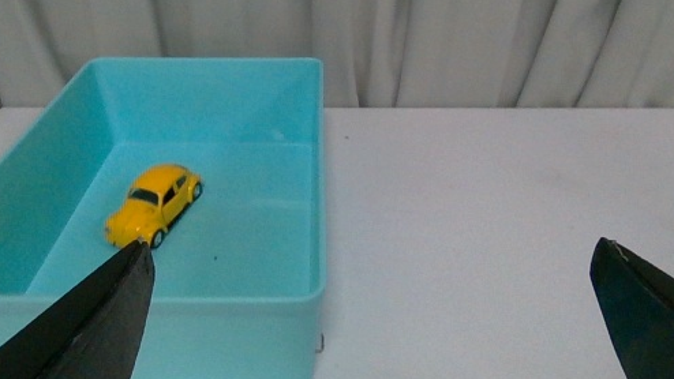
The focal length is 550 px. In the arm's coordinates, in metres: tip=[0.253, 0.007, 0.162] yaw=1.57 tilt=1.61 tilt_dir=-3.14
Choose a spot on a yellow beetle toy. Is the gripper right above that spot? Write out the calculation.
Yellow beetle toy: pixel (154, 202)
Where the gripper would land: below the image
Gap right in the image ~ -0.137 m
Gap up in the image ~ 0.290 m
Image right, in the arm's axes = (cos(yaw), sin(yaw)) = (cos(1.57), sin(1.57)) = (0.001, 1.000)
Image up, in the arm's axes = (-sin(yaw), cos(yaw)) = (-1.000, 0.001)
Move = gap right * image right + gap up * image up = -0.137 * (0.001, 1.000) + 0.290 * (-1.000, 0.001) = (-0.290, -0.137) m
Target = tip + move = (0.253, 0.007) + (-0.290, -0.137) = (-0.037, -0.130) m
Length of the move = sqrt((-0.290)**2 + (-0.137)**2) = 0.321 m
Lined up (within 0.02 m)? 0.321 >= 0.02, so no
